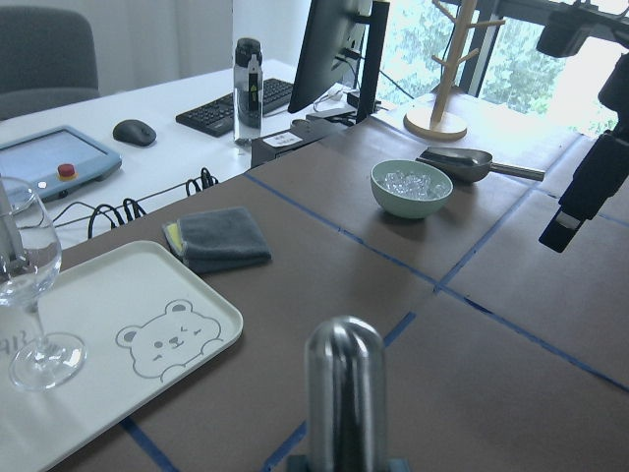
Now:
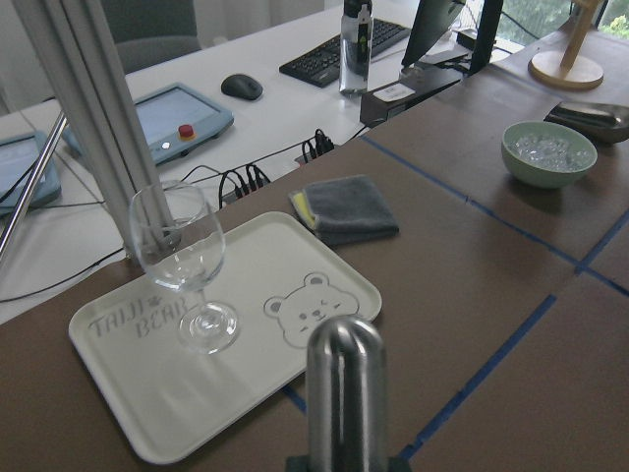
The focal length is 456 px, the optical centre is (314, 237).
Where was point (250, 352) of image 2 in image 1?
[94, 382]
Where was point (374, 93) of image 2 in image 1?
[264, 140]
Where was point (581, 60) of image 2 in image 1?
[448, 115]
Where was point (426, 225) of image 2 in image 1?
[298, 253]
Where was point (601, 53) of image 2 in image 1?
[466, 111]
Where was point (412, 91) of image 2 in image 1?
[299, 139]
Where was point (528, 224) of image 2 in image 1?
[394, 250]
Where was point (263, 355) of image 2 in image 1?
[109, 384]
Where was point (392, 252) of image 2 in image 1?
[262, 277]
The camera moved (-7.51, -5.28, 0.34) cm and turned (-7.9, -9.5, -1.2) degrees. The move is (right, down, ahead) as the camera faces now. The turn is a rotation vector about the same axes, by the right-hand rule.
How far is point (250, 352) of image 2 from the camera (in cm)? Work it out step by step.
Same point in image 1: (94, 382)
Lens distortion: small
Without the rotation = (94, 382) rotated by (7.9, 9.5, 1.2) degrees = (184, 305)
Shift in x = 184 - 250 = -66 px
Pixels from centre = 184 - 314 = -130 px
Depth = (focal length · move right - pixels from centre · move ahead) / shift = (456 · (-7.51) - (-130) · 0.34) / (-66) = (-3424.56 - (-44.2)) / (-66) = -3380.36 / (-66) = 51.2 cm
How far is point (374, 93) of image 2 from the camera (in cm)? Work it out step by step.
Same point in image 1: (264, 140)
Lens distortion: small
Without the rotation = (264, 140) rotated by (7.9, 9.5, 1.2) degrees = (342, 72)
Shift in x = 342 - 374 = -32 px
Pixels from centre = 342 - 314 = 28 px
Depth = (focal length · move right - pixels from centre · move ahead) / shift = (456 · (-7.51) - 28 · 0.34) / (-32) = (-3424.56 - 9.52) / (-32) = -3434.08 / (-32) = 107.3 cm
